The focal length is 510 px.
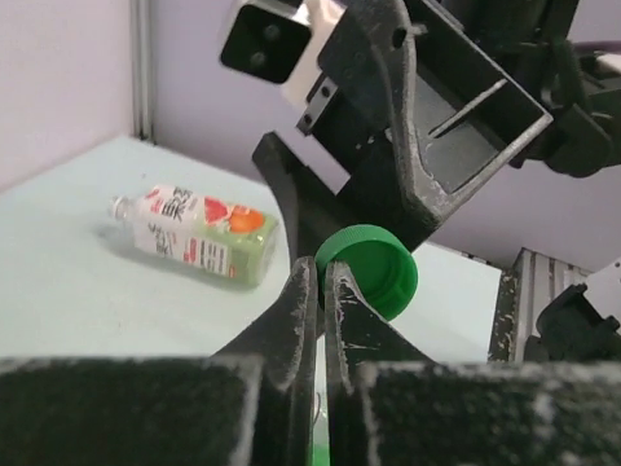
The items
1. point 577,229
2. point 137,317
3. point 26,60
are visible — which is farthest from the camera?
point 577,229

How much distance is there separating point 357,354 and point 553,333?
1.576 ft

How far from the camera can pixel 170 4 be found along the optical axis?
840mm

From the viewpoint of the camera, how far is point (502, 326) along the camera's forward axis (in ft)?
2.187

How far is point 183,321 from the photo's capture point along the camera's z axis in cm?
58.7

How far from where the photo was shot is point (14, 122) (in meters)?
0.720

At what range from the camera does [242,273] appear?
0.633m

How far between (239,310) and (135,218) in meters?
0.173

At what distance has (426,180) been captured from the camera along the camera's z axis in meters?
0.154

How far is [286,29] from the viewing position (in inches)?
10.22

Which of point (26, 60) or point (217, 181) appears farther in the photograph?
point (217, 181)

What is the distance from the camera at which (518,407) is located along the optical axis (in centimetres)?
3.3

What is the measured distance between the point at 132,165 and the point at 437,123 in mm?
759

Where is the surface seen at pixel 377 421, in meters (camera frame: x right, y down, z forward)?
(0.005, 0.014, 0.037)

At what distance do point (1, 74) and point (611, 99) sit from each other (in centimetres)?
71.8

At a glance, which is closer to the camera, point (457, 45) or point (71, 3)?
point (457, 45)

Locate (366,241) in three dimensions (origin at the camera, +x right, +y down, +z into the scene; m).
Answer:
(0.016, 0.002, 0.143)

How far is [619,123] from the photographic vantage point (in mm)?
292

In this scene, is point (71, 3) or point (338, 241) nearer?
point (338, 241)

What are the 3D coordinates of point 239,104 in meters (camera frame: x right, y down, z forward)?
(-0.123, -0.226, 0.883)

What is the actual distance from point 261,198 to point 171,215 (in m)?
0.224

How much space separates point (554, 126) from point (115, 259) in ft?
1.799

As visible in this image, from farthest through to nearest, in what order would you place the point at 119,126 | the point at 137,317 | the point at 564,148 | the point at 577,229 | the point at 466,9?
the point at 119,126 > the point at 577,229 > the point at 137,317 > the point at 564,148 > the point at 466,9
